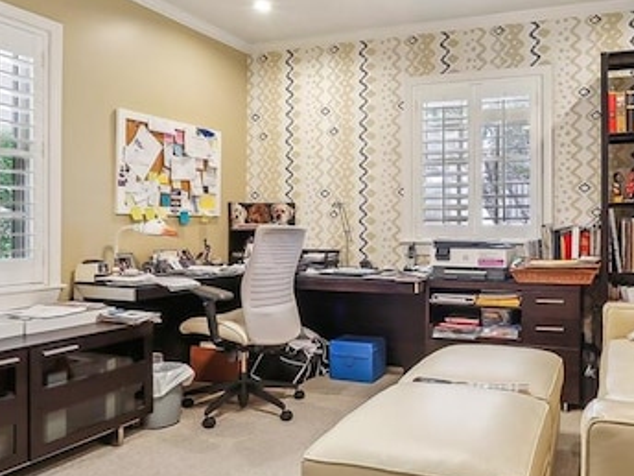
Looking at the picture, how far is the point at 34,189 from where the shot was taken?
3226mm

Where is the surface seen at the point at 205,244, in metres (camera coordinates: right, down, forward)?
(-0.78, 0.05, 4.33)

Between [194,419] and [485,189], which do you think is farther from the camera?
[485,189]

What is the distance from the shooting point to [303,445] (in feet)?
9.01

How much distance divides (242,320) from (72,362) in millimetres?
967

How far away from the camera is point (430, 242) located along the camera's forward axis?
4.04 metres

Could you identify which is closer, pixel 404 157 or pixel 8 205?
pixel 8 205

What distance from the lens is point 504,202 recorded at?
12.3 ft

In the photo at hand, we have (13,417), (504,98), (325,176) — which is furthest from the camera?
(325,176)

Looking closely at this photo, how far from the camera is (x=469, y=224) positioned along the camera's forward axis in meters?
3.88

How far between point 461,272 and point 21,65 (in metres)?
2.63

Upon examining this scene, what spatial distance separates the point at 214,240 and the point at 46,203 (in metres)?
1.34

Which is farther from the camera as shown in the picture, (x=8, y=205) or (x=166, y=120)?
(x=166, y=120)

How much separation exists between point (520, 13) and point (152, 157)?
8.61 ft

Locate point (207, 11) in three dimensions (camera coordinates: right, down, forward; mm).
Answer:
(-719, -1544, 4069)

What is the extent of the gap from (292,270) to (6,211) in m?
1.43

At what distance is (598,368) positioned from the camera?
3163mm

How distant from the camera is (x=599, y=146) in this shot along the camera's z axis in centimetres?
346

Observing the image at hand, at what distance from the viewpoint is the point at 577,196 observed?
11.6 feet

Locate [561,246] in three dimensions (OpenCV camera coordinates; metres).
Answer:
(1.58, 0.05, 3.45)

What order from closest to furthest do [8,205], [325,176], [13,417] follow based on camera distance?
[13,417] < [8,205] < [325,176]

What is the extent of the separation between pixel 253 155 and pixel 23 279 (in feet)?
6.76

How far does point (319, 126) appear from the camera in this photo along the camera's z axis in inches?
176
